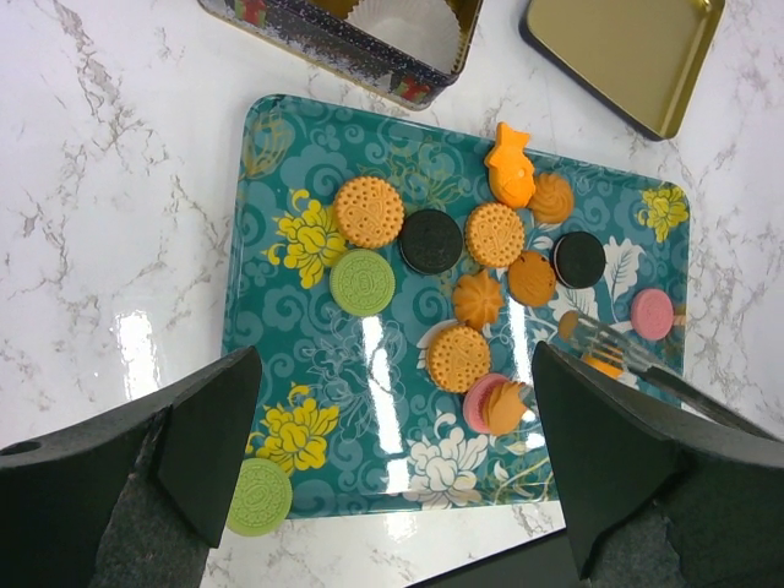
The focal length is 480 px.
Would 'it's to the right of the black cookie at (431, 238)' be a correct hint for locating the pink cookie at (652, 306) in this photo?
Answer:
yes
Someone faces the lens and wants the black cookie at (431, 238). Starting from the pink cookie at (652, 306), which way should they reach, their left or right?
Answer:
right
